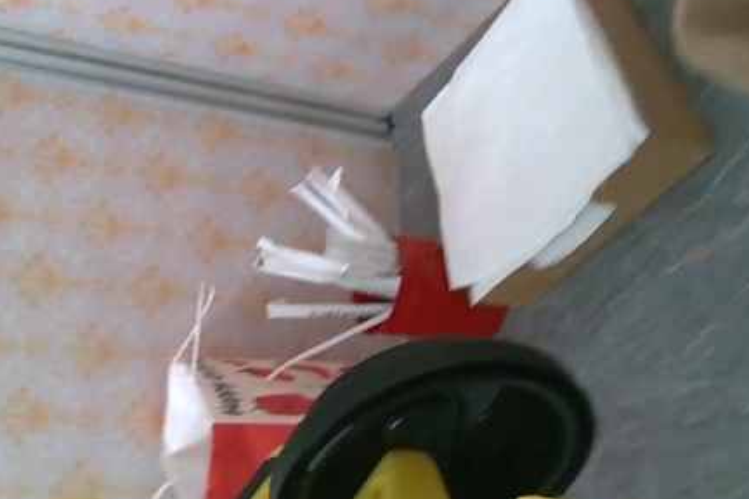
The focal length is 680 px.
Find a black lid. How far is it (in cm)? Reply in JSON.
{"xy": [493, 408], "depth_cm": 17.4}
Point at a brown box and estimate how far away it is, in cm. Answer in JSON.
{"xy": [677, 146], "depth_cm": 42.6}
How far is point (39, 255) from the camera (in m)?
0.731
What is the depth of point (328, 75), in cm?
83.6
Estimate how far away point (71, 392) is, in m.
0.709
